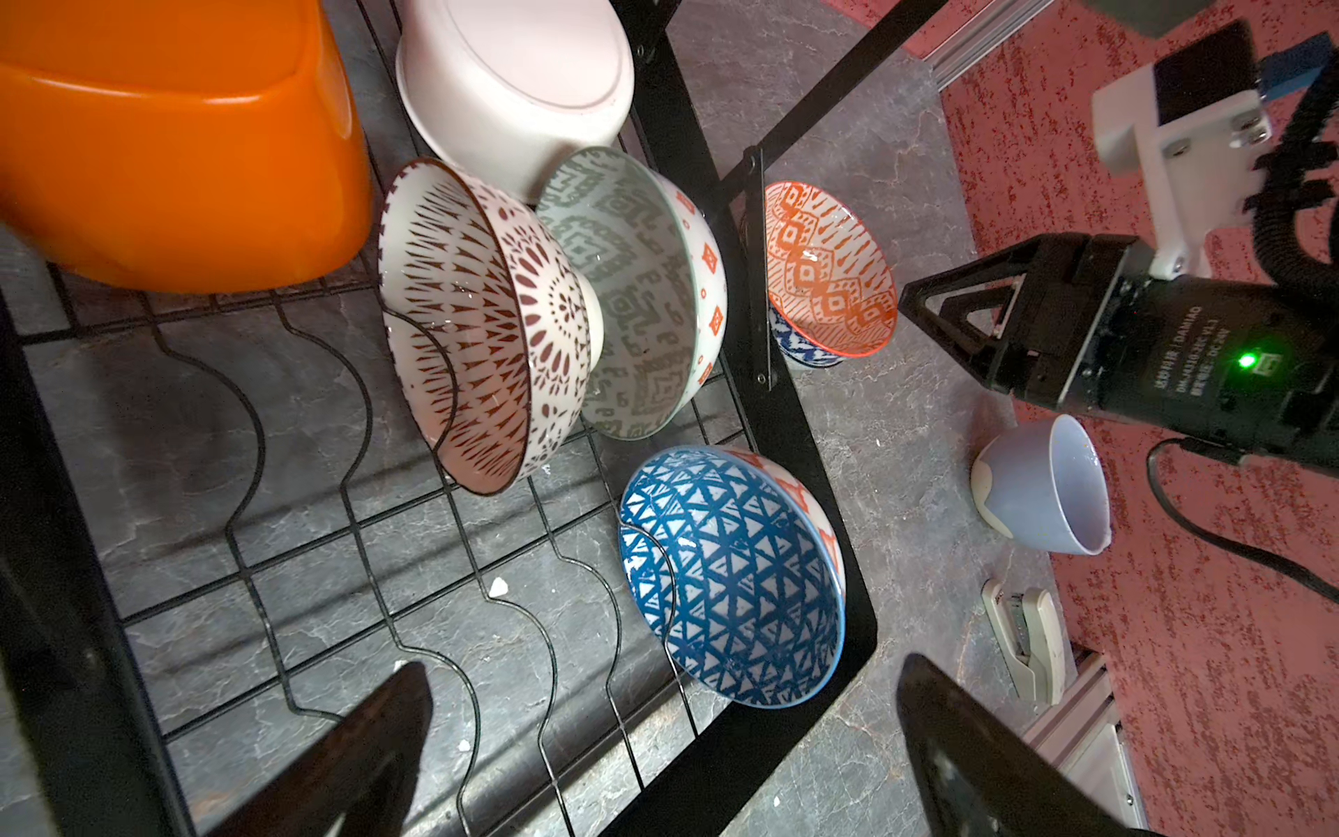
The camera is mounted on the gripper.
How wide is the pale blue cup from the gripper's point of view? Roughly is fine.
roughly 127 mm
Please compute the straight-line distance between the blue triangle-patterned bowl at 731,579 and the plain orange bowl at 166,145. Roughly is fine.
roughly 249 mm
Measure the straight-line distance from the white bowl at 508,79 to the brown-patterned bowl at 471,326. Roughly is fine.
roughly 99 mm
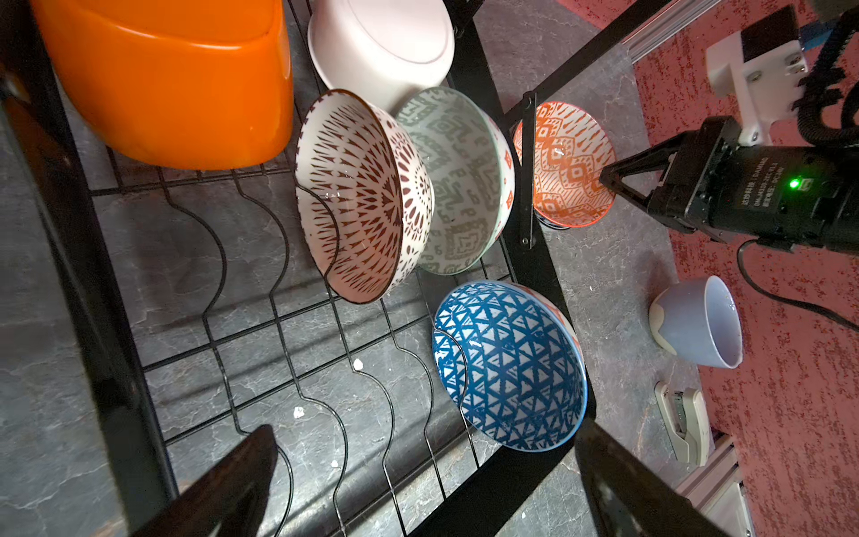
Please compute the straight-line distance between the pale blue cup at 697,326 and the white bowl at 380,46. Roughly is fine.
roughly 480 mm
Measure the straight-line distance from the grey-green patterned bowl at 459,176 to the plain orange bowl at 176,83. Roughly is fine.
roughly 183 mm
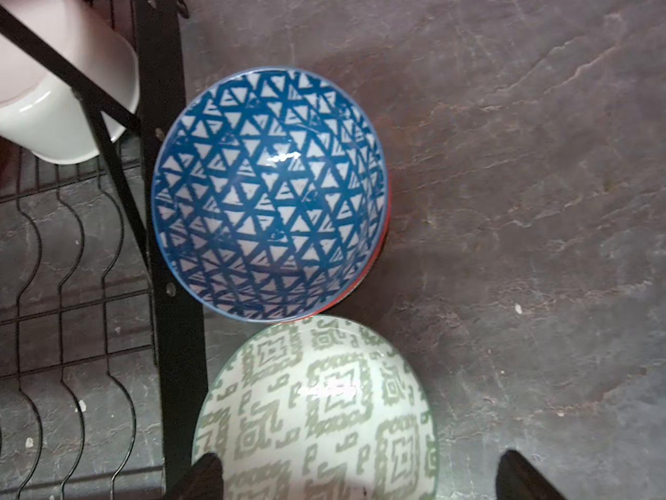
Please compute the straight-line distance between the blue triangle-patterned bowl at 267,197 and the grey-green patterned bowl at 321,445. Roughly is fine.
roughly 143 mm
